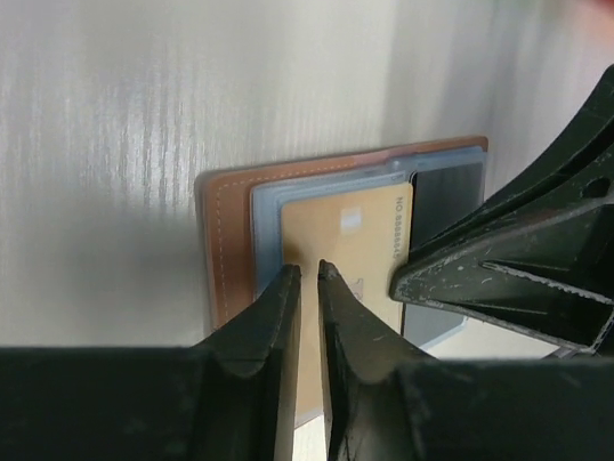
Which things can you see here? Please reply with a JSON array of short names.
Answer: ["brown card holder", "tan card", "black gripper fingers", "pale tabletop"]
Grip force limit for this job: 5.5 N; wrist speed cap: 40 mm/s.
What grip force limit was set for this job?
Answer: 5.5 N
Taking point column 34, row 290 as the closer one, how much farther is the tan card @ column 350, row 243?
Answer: 5.9 cm
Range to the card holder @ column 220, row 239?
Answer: 13.7 cm
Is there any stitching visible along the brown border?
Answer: Yes, a line of stitching runs along the brown border.
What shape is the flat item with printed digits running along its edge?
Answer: It is a rectangle with rounded corners.
